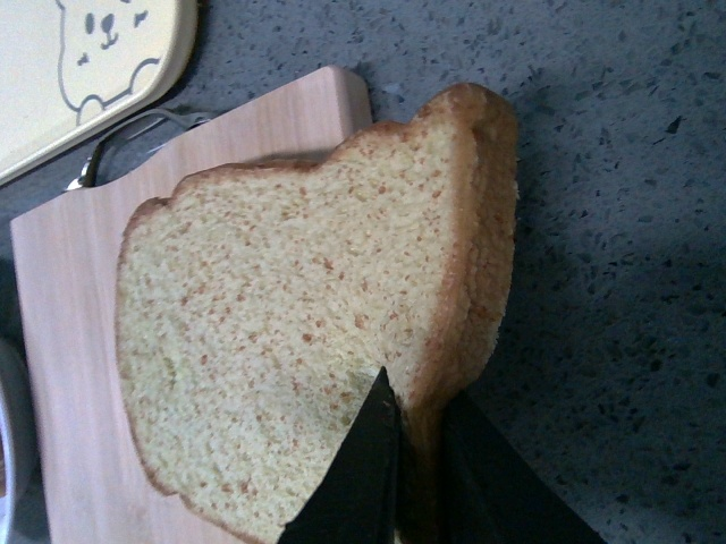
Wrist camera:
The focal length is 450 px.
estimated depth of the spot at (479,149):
8 cm
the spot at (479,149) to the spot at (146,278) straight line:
11 cm
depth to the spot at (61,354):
23 cm
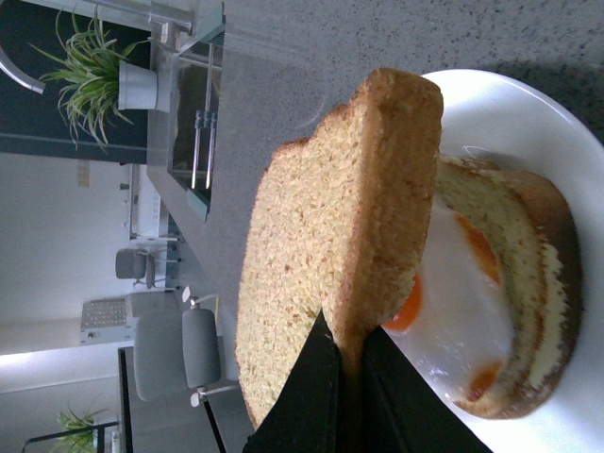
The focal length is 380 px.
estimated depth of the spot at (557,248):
13 cm
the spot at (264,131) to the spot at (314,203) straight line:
36 cm
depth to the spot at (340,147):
10 cm
